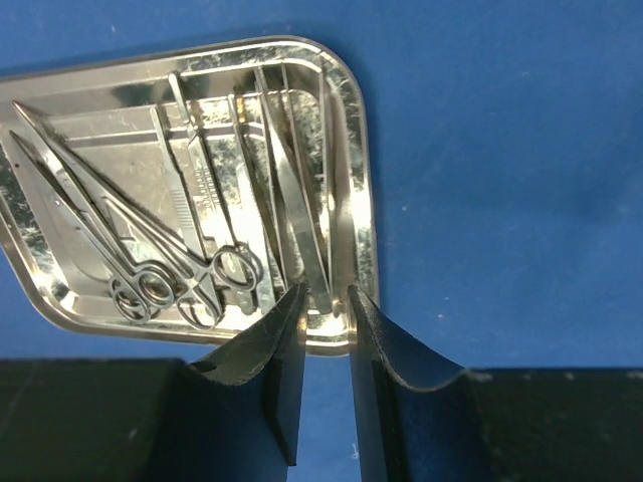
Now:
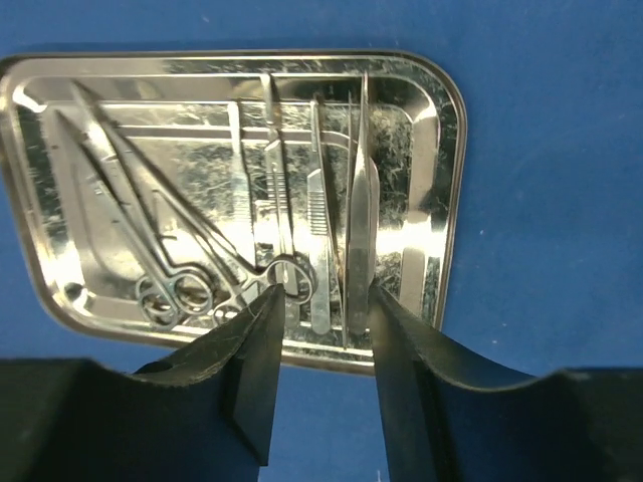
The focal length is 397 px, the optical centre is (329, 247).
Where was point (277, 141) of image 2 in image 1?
[197, 138]
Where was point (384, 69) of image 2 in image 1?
[278, 55]
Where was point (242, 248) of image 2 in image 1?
[190, 243]
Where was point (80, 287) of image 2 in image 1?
[66, 290]
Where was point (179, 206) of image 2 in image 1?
[128, 209]
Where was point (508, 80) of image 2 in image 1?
[402, 50]
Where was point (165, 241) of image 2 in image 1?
[124, 242]
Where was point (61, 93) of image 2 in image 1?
[9, 115]
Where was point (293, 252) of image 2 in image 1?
[235, 242]
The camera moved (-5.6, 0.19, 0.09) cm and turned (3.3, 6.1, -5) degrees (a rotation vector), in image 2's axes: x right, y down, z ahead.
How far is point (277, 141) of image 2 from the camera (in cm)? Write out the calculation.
Match in image 1: (197, 138)
Lens distortion: small
Corrected for the turn = (197, 138) rotated by (-3.3, -6.1, 5) degrees = (160, 145)
Shift in x = 160 − 277 = -117 px
Pixels from centre = 160 − 329 = -169 px
Depth = (focal length × move right − pixels from centre × move ahead) ÷ shift = (397 × (-5.6) − (-169) × 0.09) ÷ (-117) = (-2223.2 − (-15.21)) ÷ (-117) = -2207.99 ÷ (-117) = 18.9 cm
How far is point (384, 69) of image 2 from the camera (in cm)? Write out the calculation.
Match in image 1: (278, 55)
Lens distortion: small
Corrected for the turn = (278, 55) rotated by (-3.3, -6.1, 5) degrees = (252, 74)
Shift in x = 252 − 384 = -132 px
Pixels from centre = 252 − 329 = -77 px
Depth = (focal length × move right − pixels from centre × move ahead) ÷ shift = (397 × (-5.6) − (-77) × 0.09) ÷ (-132) = (-2223.2 − (-6.93)) ÷ (-132) = -2216.27 ÷ (-132) = 16.8 cm
